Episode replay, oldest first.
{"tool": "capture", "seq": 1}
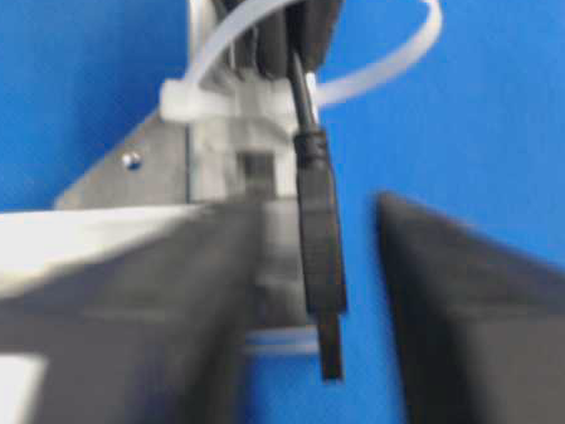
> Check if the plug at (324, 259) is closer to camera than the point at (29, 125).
yes
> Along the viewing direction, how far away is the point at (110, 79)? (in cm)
Its depth is about 21.4 cm.
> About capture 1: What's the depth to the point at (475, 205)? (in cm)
It's roughly 20.6 cm from the lens.
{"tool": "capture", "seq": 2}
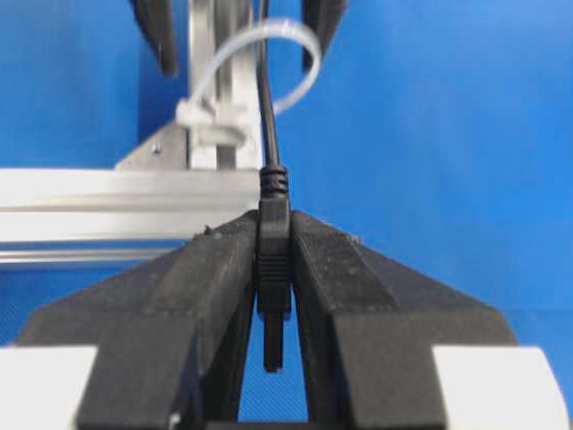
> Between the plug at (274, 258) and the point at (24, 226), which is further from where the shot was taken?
It would be the point at (24, 226).
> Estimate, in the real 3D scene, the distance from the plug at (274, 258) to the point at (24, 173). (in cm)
Straight line: 13.8 cm.
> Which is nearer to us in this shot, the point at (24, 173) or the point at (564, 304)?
The point at (24, 173).
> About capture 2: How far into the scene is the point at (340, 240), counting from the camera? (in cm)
Its depth is about 12.2 cm.
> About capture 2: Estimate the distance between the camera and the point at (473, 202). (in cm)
Close to 30.5 cm.
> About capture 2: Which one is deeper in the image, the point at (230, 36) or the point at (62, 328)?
Farther: the point at (230, 36)
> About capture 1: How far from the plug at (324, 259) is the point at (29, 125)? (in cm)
About 9.6 cm.
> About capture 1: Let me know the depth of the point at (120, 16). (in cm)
The point at (120, 16) sits about 22.0 cm away.
